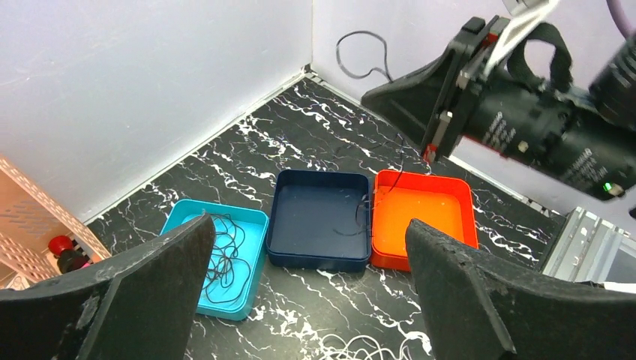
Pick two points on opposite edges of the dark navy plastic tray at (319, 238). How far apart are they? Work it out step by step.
Actual size ≈ 19.6 cm
Edge pixels: (317, 268), (323, 171)
Size in the image = √((323 - 317)² + (268 - 171)²) = 97 px
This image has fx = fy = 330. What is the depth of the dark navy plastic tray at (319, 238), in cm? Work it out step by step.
Depth = focal length × actual size / size in the image = 330 × 19.6 / 97 = 66.7 cm
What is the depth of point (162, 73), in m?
0.628
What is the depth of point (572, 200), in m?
0.657
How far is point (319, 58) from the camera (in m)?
0.929
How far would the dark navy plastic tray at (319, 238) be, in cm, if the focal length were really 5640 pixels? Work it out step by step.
Depth = focal length × actual size / size in the image = 5640 × 19.6 / 97 = 1139.6 cm
